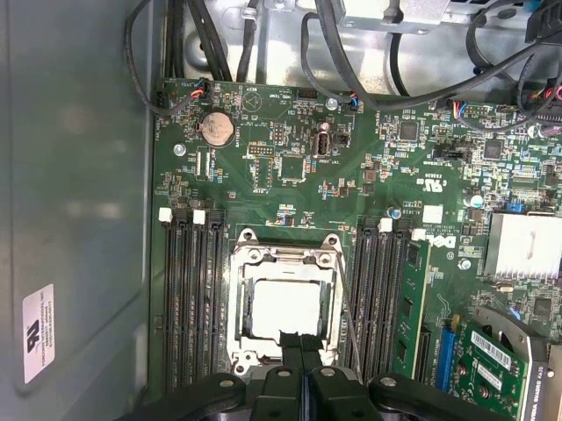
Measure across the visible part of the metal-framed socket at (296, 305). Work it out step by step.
True size ≈ 7.7 cm
Edges: (229, 301), (342, 308)
Apparent size = √((342 - 229)² + (308 - 301)²) = 113 px
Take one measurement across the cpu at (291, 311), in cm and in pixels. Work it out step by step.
True size ≈ 4.5 cm
Edges: (251, 310), (319, 312)
Apparent size = √((319 - 251)² + (312 - 310)²) = 68 px
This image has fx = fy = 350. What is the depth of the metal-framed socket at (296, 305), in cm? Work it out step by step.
Depth = focal length × true size / apparent size = 350 × 7.7 / 113 = 23.8 cm
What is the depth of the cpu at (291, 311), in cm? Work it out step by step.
Depth = focal length × true size / apparent size = 350 × 4.5 / 68 = 23.2 cm
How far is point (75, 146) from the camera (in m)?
0.136
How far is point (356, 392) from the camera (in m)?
0.098
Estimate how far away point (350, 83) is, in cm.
18.0
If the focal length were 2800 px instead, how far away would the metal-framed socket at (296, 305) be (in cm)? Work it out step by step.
Depth = focal length × true size / apparent size = 2800 × 7.7 / 113 = 190.8 cm
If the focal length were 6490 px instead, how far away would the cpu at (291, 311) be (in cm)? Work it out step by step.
Depth = focal length × true size / apparent size = 6490 × 4.5 / 68 = 429.5 cm
